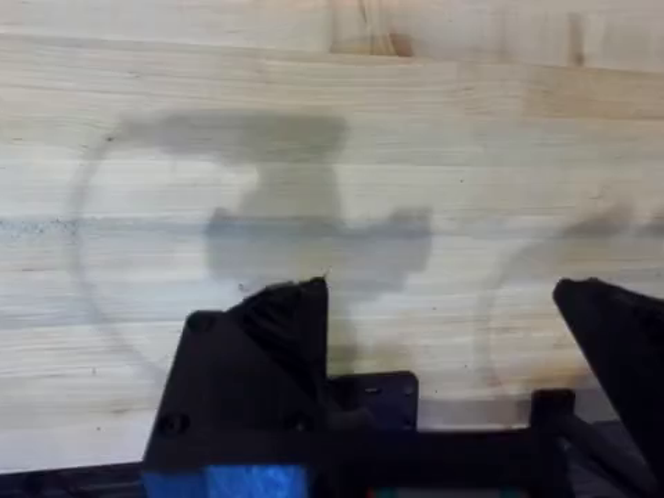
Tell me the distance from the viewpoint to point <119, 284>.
roughly 42.3 cm
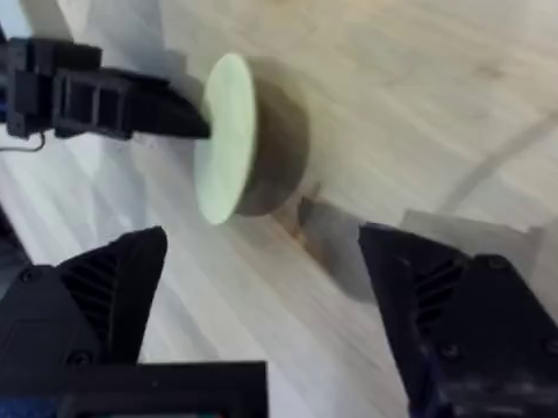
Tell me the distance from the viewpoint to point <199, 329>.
roughly 36.8 cm
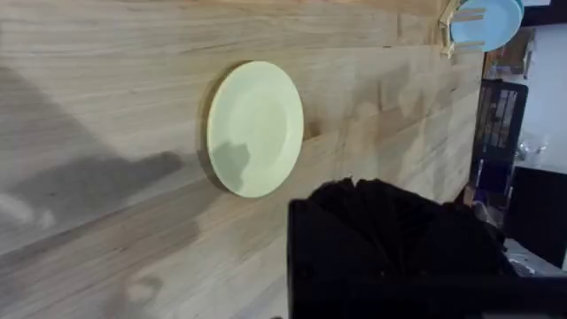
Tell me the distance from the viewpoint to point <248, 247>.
roughly 29.8 cm
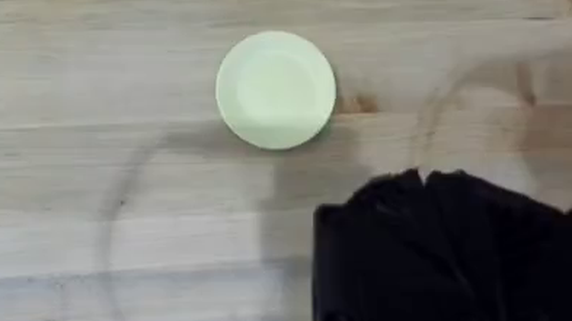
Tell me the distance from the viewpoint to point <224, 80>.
roughly 51.1 cm
